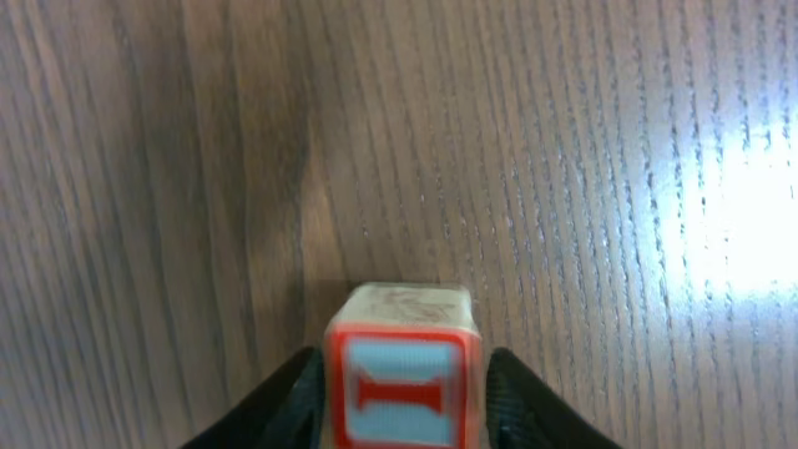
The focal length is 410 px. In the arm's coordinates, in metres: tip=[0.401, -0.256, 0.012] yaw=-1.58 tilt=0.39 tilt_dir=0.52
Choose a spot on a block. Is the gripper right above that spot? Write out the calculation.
Block: at (403, 348)
Spot straight below the gripper: (398, 368)
Offset right in the image ≈ 0.004 m
Offset up in the image ≈ 0.012 m
Image right, in the arm's axes = (cos(yaw), sin(yaw)) = (cos(-1.58), sin(-1.58)) = (-0.009, -1.000)
Image up, in the arm's axes = (-sin(yaw), cos(yaw)) = (1.000, -0.009)
Move = offset right × image right + offset up × image up = 0.004 × (-0.009, -1.000) + 0.012 × (1.000, -0.009) = (0.012, -0.004) m
Target = tip + move = (0.401, -0.256) + (0.012, -0.004) = (0.413, -0.260) m
Distance to move = √(0.012² + (-0.004)²) = 0.013 m
Lined up (within 0.02 m)? 0.013 < 0.02, so yes
